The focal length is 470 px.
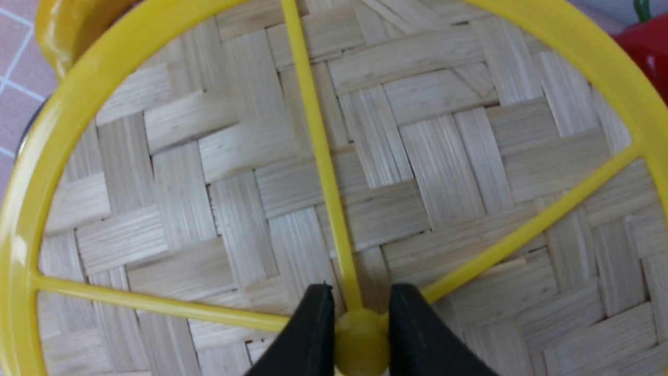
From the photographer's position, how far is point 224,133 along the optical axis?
153 mm

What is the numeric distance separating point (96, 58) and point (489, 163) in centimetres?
13.0

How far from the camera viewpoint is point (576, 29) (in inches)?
6.30

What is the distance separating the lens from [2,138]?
307 mm

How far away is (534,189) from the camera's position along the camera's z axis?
5.83 inches

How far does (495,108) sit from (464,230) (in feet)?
0.135

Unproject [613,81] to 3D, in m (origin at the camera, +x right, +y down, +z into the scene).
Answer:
(0.094, -0.036, 0.159)

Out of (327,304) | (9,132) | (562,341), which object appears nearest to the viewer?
(327,304)

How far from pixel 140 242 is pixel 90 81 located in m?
0.055

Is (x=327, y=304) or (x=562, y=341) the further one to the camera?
(x=562, y=341)

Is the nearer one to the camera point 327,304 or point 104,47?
point 327,304

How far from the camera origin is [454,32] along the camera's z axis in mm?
154

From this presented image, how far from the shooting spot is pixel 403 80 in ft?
0.497

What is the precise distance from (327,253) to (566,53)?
0.342 ft

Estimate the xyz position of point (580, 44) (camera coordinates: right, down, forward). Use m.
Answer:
(0.083, -0.048, 0.160)

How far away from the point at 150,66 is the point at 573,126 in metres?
0.140

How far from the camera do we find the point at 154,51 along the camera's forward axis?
15.8 cm

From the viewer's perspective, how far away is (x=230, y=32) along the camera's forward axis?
0.156 m

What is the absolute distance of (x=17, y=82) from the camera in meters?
0.309

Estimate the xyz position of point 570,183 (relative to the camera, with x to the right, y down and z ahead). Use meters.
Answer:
(0.075, -0.001, 0.150)

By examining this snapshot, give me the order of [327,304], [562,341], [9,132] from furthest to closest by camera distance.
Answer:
[9,132] > [562,341] > [327,304]

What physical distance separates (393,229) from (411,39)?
0.199 ft
